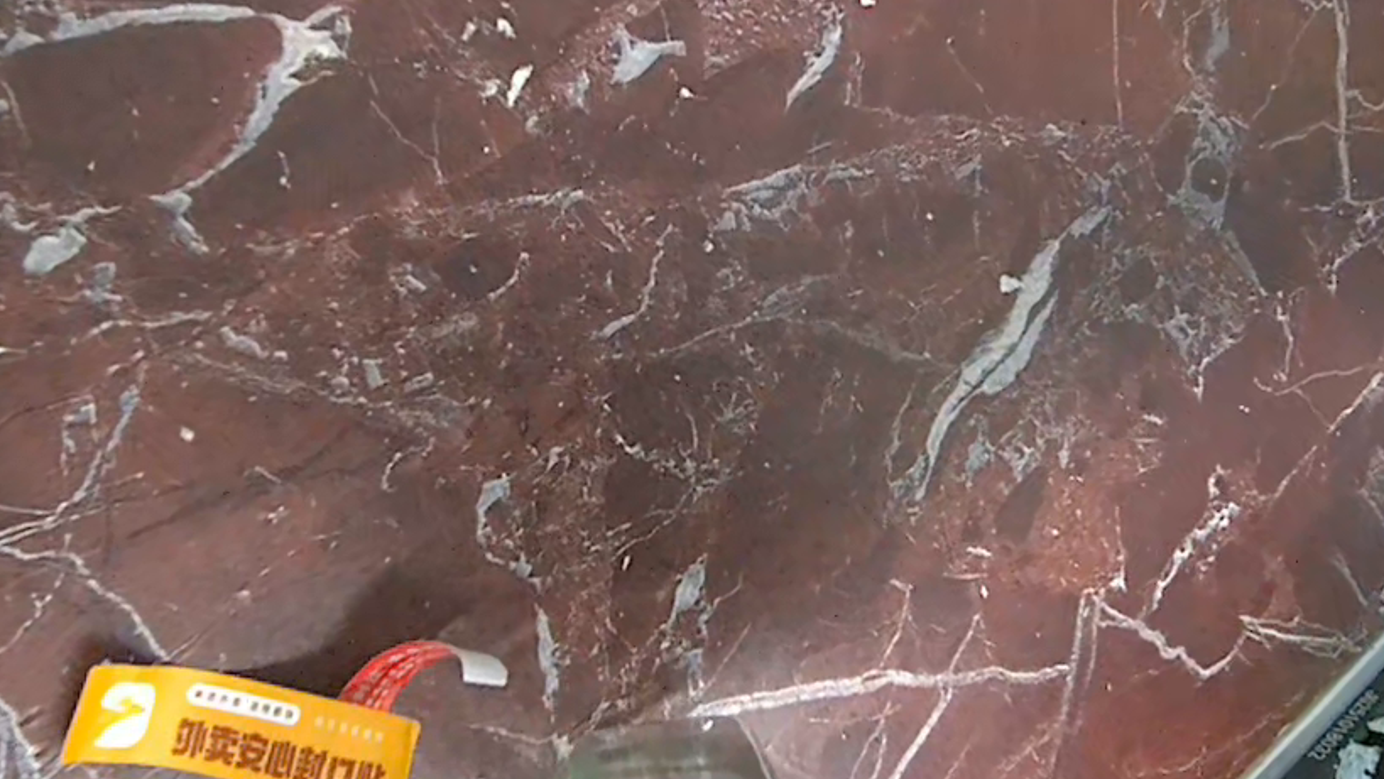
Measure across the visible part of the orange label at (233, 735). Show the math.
True size ≈ 7.2 cm
Opposite edges: (78, 705), (408, 769)
Size in pixels = √((408 − 78)² + (769 − 705)²) = 336 px
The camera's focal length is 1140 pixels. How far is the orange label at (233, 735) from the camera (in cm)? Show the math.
Distance = focal length × true size / size in pixels = 1140 × 7.2 / 336 = 24.4 cm
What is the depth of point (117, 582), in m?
0.26
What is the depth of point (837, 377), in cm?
35.1
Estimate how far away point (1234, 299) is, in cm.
44.0
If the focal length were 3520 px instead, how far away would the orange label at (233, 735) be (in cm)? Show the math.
Distance = focal length × true size / size in pixels = 3520 × 7.2 / 336 = 75.4 cm
